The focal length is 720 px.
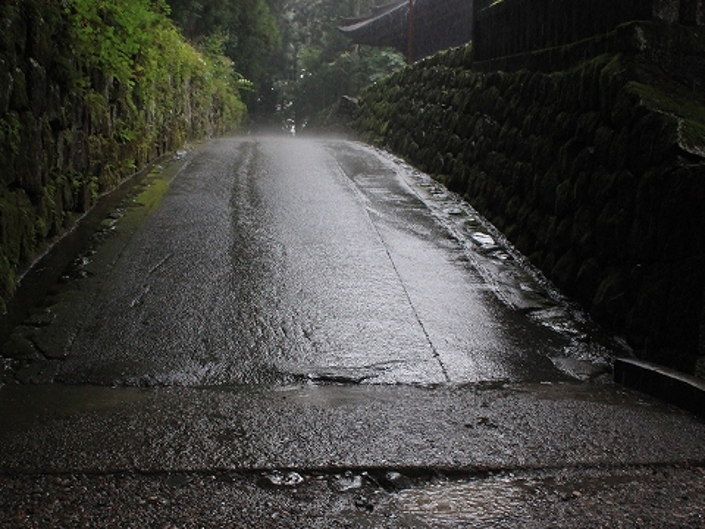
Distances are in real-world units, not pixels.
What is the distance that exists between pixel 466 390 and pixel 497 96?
215 inches

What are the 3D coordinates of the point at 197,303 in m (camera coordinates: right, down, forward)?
(-1.19, 0.30, 5.48)

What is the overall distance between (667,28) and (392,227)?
10.8ft

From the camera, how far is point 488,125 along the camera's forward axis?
915 centimetres

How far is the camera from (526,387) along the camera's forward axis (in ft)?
14.7

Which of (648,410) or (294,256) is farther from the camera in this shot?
(294,256)

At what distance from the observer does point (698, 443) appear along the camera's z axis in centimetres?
371

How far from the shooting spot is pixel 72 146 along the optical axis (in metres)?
6.93

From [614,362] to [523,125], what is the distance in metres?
3.70

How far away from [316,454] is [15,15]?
4072 mm

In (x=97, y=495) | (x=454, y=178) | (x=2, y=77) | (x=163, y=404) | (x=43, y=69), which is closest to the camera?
(x=97, y=495)

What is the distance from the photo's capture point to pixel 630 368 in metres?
4.62

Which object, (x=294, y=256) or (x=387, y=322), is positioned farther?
(x=294, y=256)

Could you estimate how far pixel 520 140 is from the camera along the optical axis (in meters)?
7.84

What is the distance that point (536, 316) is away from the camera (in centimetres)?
568

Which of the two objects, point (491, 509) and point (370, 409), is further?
point (370, 409)

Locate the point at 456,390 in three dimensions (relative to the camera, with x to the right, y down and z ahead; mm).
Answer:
(617, 752, 4355)

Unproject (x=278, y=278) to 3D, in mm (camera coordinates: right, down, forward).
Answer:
(-633, 119, 6095)

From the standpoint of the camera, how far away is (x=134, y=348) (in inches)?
185

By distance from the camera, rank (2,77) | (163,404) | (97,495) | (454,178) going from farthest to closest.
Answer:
(454,178) → (2,77) → (163,404) → (97,495)

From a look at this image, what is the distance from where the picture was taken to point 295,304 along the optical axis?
18.2ft

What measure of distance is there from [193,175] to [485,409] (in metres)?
7.41

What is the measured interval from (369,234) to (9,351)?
3.93m
